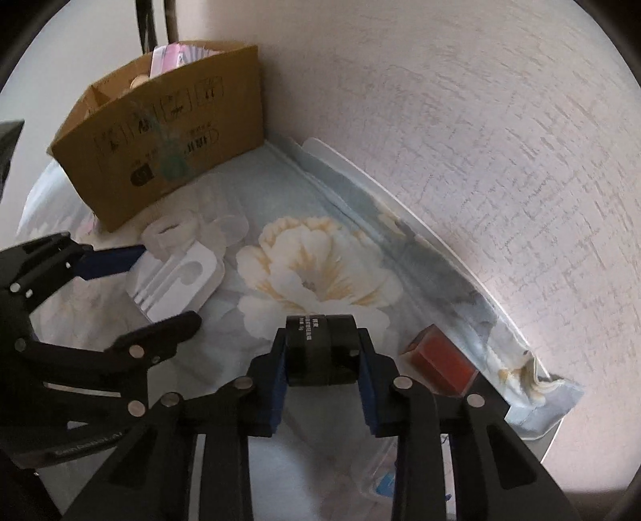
Input: Which is closer: the surface at [350, 446], the surface at [200, 398]? Tell me briefly.
Output: Closer: the surface at [200, 398]
Input: Tell me if the red block at [440, 362] is nearer to the camera than 7 centimeters. Answer yes or no.
Output: no
Input: which one closer to camera, the surface at [189, 328] or the rough plastered wall at [500, 140]? Answer in a sentence.
Output: The rough plastered wall at [500, 140] is closer.
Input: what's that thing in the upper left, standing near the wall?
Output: an open cardboard box
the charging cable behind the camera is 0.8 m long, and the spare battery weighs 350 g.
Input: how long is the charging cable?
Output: the charging cable is 0.8 m long.
Input: Please estimate how far the point at [320, 344] lies from the rough plastered wall at [500, 140]. Round it. Answer in a sentence.
Output: It comes to 11 centimeters.
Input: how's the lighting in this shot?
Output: fairly dim and soft
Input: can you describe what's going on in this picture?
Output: a black gripper is holding a dark cylindrical object over a surface with a pale floral covering. around it are an open cardboard box, some white plastic pieces and a reddish block. a textured off-white wall runs along the right side.
